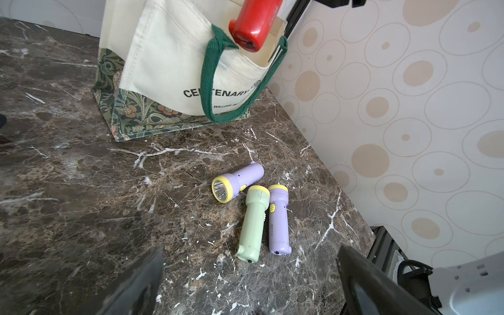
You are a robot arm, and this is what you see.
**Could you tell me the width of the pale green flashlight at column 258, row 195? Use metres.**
0.036 m.

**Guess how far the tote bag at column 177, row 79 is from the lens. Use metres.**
0.244 m.

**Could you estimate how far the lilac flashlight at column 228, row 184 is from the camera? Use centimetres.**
30.2 cm.

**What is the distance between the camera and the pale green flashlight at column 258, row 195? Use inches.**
12.9 in.

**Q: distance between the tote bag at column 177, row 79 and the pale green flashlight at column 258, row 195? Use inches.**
8.6 in.

